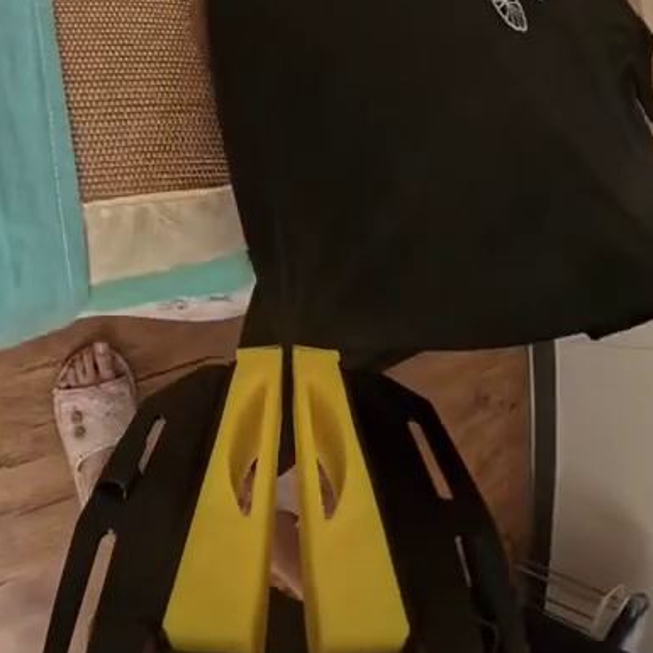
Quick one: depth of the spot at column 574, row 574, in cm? Around 136.7 cm
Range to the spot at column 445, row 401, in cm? Around 111.5 cm
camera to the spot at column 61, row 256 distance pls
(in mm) Around 163 mm
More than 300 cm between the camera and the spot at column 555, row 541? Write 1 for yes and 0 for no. 0
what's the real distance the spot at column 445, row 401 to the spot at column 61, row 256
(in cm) Around 104.7 cm
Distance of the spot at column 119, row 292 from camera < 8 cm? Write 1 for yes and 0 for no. 0
